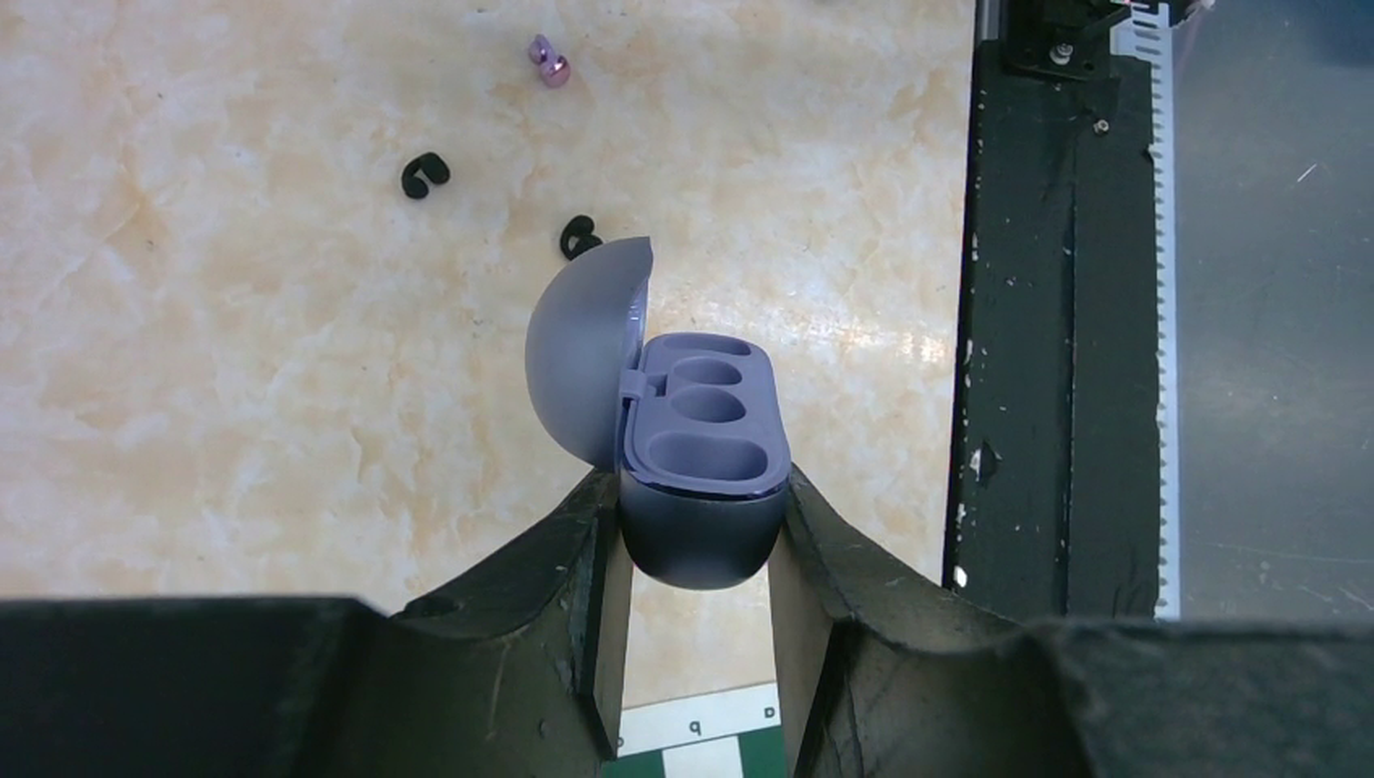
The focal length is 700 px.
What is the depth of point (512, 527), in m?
0.353
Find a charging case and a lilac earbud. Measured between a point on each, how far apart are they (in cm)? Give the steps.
Charging case: pixel (655, 409), depth ≈ 10.8 cm
Lilac earbud: pixel (546, 57), depth ≈ 39.5 cm
Offset across the image ≈ 20.7 cm
Depth offset = 39.5 − 10.8 = 28.7 cm
Total distance = √(offset across the image² + depth offset²) = √(20.7² + 28.7²) = 35.4 cm
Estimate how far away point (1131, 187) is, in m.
0.431
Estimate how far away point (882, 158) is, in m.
0.421
